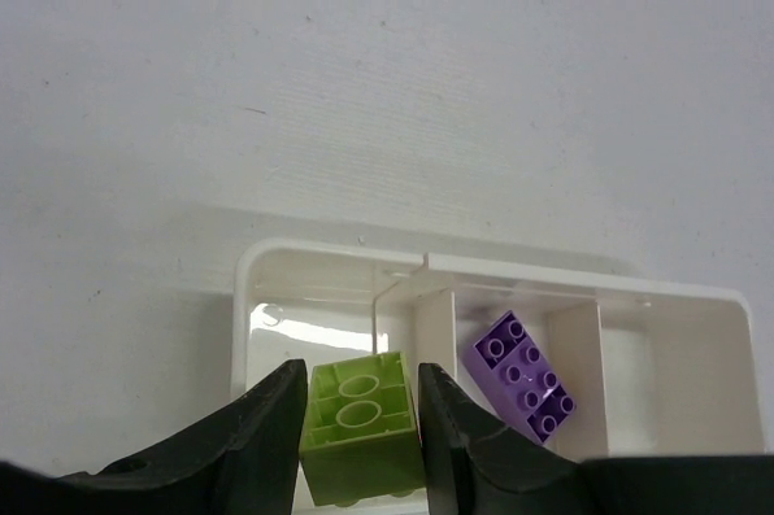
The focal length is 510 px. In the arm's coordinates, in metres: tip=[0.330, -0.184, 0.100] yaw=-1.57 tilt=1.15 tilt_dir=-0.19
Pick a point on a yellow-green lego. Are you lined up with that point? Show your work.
Yellow-green lego: at (359, 418)
Where the gripper would land if lowered vertically: (359, 377)
Gap right in the picture ≈ -0.004 m
Gap up in the picture ≈ -0.013 m
Picture right, in the arm's axes = (cos(yaw), sin(yaw)) = (cos(-1.57), sin(-1.57)) = (0.001, -1.000)
Picture up, in the arm's axes = (-sin(yaw), cos(yaw)) = (1.000, 0.001)
Move = gap right × picture right + gap up × picture up = -0.004 × (0.001, -1.000) + (-0.013) × (1.000, 0.001) = (-0.013, 0.004) m
Target = tip + move = (0.330, -0.184) + (-0.013, 0.004) = (0.317, -0.180) m
Length of the move = √((-0.013)² + 0.004²) = 0.014 m
Lined up (within 0.02 m)? 0.014 < 0.02, so yes
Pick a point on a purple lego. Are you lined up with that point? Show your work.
Purple lego: at (524, 376)
Where the gripper would land if lowered vertically: (359, 377)
Gap right in the picture ≈ 0.106 m
Gap up in the picture ≈ 0.009 m
Picture right, in the arm's axes = (cos(yaw), sin(yaw)) = (cos(-1.57), sin(-1.57)) = (0.001, -1.000)
Picture up, in the arm's axes = (-sin(yaw), cos(yaw)) = (1.000, 0.001)
Move = gap right × picture right + gap up × picture up = 0.106 × (0.001, -1.000) + 0.009 × (1.000, 0.001) = (0.009, -0.106) m
Target = tip + move = (0.330, -0.184) + (0.009, -0.106) = (0.339, -0.290) m
Length of the move = √(0.009² + (-0.106)²) = 0.106 m
Lined up (within 0.02 m)? 0.106 ≥ 0.02, so no
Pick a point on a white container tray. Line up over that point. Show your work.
White container tray: at (698, 297)
Where the gripper would land if lowered vertically: (359, 377)
Gap right in the picture ≈ 0.193 m
Gap up in the picture ≈ 0.049 m
Picture right, in the arm's axes = (cos(yaw), sin(yaw)) = (cos(-1.57), sin(-1.57)) = (0.001, -1.000)
Picture up, in the arm's axes = (-sin(yaw), cos(yaw)) = (1.000, 0.001)
Move = gap right × picture right + gap up × picture up = 0.193 × (0.001, -1.000) + 0.049 × (1.000, 0.001) = (0.049, -0.193) m
Target = tip + move = (0.330, -0.184) + (0.049, -0.193) = (0.379, -0.377) m
Length of the move = √(0.049² + (-0.193)²) = 0.199 m
Lined up before moving (within 0.02 m)? 0.199 ≥ 0.02, so no
